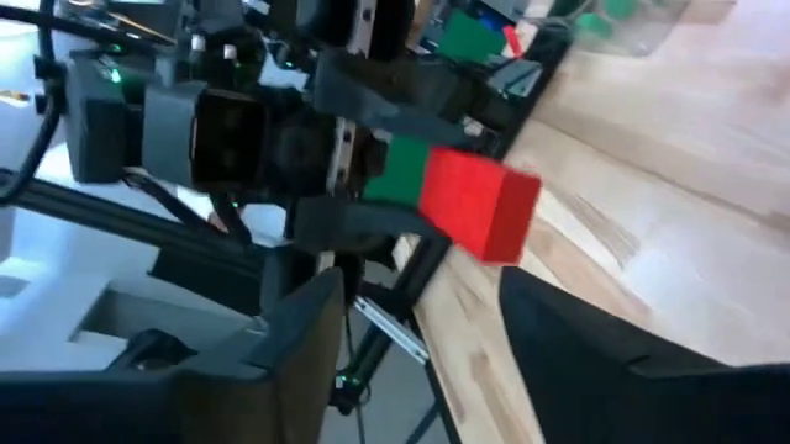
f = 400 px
Query: What's the depth to the red block at column 478, row 197 in inches? Round it.
Result: 5
